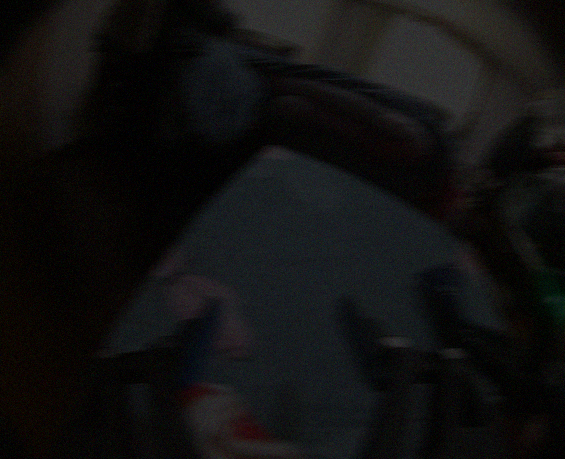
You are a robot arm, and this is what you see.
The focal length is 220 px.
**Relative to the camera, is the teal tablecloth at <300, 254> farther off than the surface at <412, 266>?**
nope

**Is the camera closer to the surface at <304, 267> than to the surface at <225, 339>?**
nope

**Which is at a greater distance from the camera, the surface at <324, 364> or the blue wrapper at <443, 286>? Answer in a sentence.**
Of the surface at <324, 364> and the blue wrapper at <443, 286>, the one with the larger depth is the blue wrapper at <443, 286>.

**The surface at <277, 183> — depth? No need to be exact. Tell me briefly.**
The surface at <277, 183> is at a depth of 0.30m.

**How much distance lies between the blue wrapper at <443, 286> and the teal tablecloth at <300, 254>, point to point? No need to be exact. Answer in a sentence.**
Between the blue wrapper at <443, 286> and the teal tablecloth at <300, 254>, the distance is 0.18m.

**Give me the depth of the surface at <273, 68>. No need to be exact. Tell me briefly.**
From the lens, the surface at <273, 68> is about 0.65m away.

